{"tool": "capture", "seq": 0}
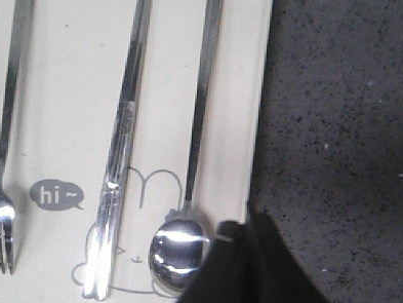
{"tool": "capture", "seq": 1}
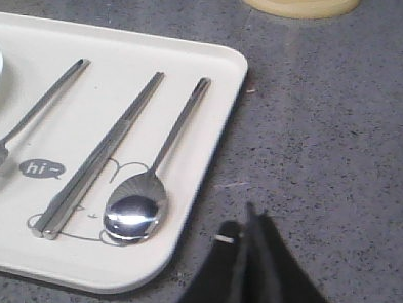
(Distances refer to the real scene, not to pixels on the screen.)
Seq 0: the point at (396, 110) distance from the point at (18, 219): 228 mm
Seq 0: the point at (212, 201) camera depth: 293 mm
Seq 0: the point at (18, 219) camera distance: 309 mm
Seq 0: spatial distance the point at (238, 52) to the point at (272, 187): 81 mm
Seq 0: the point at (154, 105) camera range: 300 mm
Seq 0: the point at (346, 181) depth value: 285 mm
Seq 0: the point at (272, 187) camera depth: 291 mm
